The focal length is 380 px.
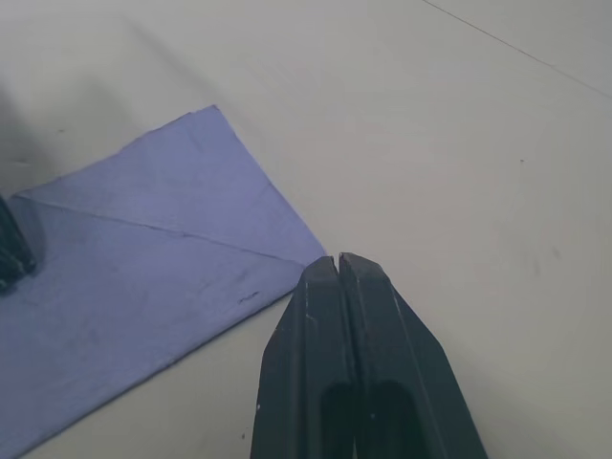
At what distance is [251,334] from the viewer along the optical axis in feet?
0.308

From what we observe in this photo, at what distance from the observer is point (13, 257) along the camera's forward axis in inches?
3.86

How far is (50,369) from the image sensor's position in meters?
0.087

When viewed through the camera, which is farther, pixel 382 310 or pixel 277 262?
pixel 277 262

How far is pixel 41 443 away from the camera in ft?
0.258

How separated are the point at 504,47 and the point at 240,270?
18.6cm

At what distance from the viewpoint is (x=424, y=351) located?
0.064 m

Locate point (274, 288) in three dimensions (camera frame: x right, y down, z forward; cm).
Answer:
(-0.8, 1.6, 9.9)

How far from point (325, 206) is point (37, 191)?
92mm

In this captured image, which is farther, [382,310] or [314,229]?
[314,229]

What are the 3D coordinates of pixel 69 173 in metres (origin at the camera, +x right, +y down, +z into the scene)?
(-0.080, -0.018, 0.124)

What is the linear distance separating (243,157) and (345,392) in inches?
3.59

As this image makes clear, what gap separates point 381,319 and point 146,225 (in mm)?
78

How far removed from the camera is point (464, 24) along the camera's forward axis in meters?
0.207

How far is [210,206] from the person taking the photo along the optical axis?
4.59 inches

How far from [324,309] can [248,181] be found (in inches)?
2.55

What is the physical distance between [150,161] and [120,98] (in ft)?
0.147

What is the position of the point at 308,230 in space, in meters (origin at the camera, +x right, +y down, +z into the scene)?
(0.001, 0.001, 0.110)

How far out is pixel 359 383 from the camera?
0.061 m

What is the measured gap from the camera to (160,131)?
139 millimetres
